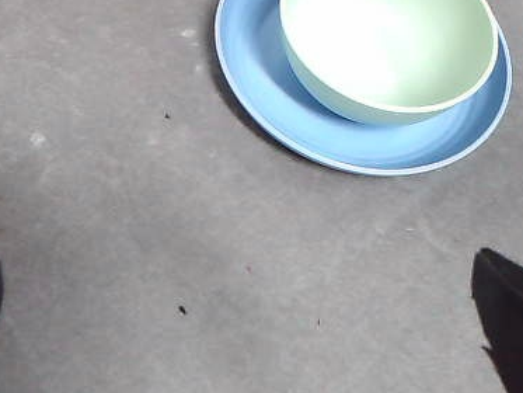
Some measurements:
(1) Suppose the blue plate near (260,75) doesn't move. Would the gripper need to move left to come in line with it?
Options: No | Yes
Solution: No
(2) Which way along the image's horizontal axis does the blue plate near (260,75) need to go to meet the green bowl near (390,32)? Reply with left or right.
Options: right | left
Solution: right
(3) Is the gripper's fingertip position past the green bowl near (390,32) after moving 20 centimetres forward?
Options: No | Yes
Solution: No
